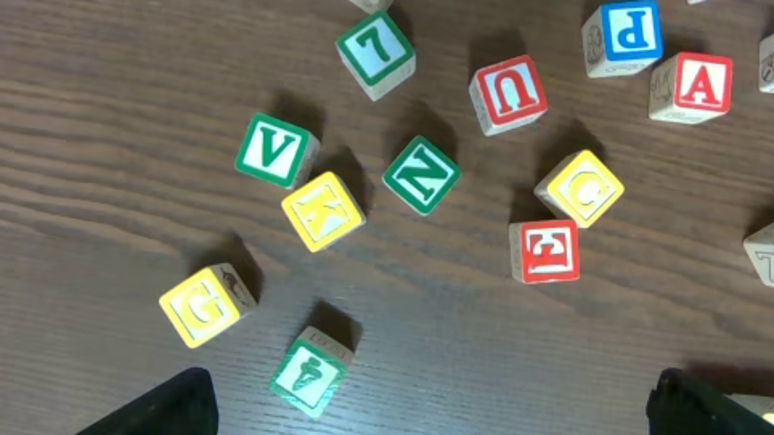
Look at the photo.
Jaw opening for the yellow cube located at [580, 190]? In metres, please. 0.03 metres
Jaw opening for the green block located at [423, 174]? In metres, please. 0.03 metres
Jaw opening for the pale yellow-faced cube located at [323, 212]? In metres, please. 0.03 metres
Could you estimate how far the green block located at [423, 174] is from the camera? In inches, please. 10 inches
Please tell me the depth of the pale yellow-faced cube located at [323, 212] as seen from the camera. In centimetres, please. 26 centimetres
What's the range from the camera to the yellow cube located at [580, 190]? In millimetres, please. 263 millimetres
